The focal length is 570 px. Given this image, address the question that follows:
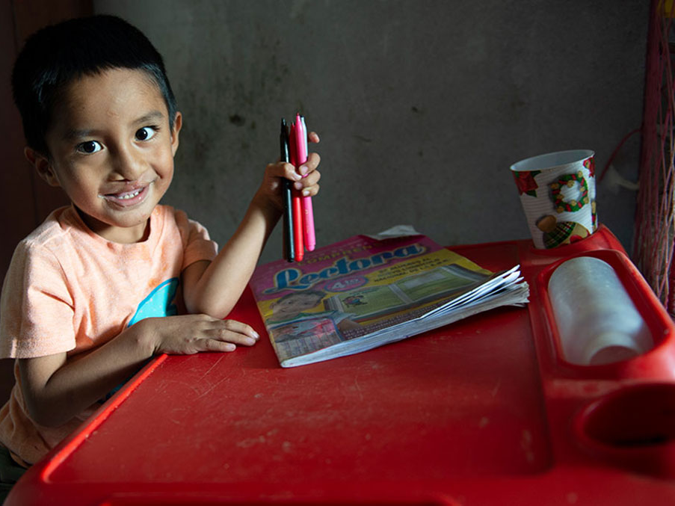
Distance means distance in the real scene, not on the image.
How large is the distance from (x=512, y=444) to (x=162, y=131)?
2.15 feet

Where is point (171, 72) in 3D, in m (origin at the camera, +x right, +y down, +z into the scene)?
(-0.40, -0.43, 1.37)

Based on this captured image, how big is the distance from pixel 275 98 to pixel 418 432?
3.35ft

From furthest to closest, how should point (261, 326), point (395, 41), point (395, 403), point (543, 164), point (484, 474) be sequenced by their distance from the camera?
point (395, 41)
point (543, 164)
point (261, 326)
point (395, 403)
point (484, 474)

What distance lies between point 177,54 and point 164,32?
59 millimetres

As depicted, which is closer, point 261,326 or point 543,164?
point 261,326

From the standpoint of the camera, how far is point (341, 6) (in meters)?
1.22

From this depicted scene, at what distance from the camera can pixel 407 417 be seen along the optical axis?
0.47 meters

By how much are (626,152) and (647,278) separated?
0.89 feet

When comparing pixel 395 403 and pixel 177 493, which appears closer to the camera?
pixel 177 493

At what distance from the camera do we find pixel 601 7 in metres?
1.07

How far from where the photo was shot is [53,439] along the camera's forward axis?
0.84 metres

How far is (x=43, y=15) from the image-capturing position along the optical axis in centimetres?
135

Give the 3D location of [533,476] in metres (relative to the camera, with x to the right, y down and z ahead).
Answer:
(0.13, 0.15, 0.37)

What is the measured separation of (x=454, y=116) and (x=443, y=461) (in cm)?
93

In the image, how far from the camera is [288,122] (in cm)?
131

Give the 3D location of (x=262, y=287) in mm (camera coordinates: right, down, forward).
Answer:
(-123, 56, 936)

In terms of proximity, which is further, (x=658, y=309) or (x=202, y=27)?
(x=202, y=27)

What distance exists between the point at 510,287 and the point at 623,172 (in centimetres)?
61

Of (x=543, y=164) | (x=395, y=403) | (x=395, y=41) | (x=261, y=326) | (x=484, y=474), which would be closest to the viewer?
(x=484, y=474)

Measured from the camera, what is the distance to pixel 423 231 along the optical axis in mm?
1298

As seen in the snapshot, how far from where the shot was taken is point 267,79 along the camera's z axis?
4.30 feet

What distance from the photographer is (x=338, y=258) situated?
3.20 ft
